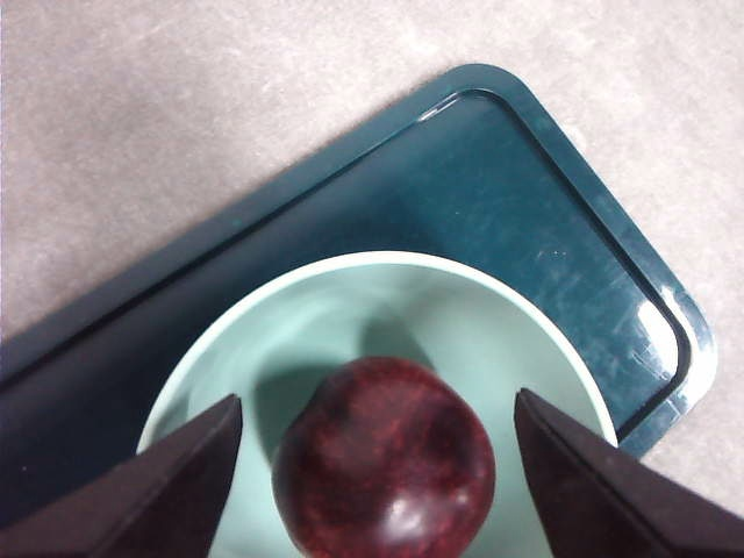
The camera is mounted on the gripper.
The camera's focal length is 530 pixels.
Operator: Robot: what's my move to the dark maroon plum at (x=384, y=459) in my own frame, on all axes? Answer in cm. Answer in a sentence.
Robot: Travel 0.0 cm left, 1.2 cm down and 0.4 cm back.
Operator: How far is the dark tray at (x=523, y=209) displaced sideways from the gripper fingers? Answer in cm. Tell me briefly.
Robot: For the dark tray at (x=523, y=209): 5.7 cm right.
Operator: Check whether the end effector's approach axis comes within 5 cm of the teal bowl at (x=494, y=337).
Robot: Yes
Operator: What advance is still needed to bring the fingertips level with the dark tray at (x=523, y=209)? Answer in cm. Tell me briefly.
Robot: Estimated 10.5 cm.
Operator: Along the gripper's forward direction, how far do the fingertips have left to the teal bowl at (x=494, y=337)? Answer in cm. Answer in a sentence.
Robot: I'd say 4.0 cm.
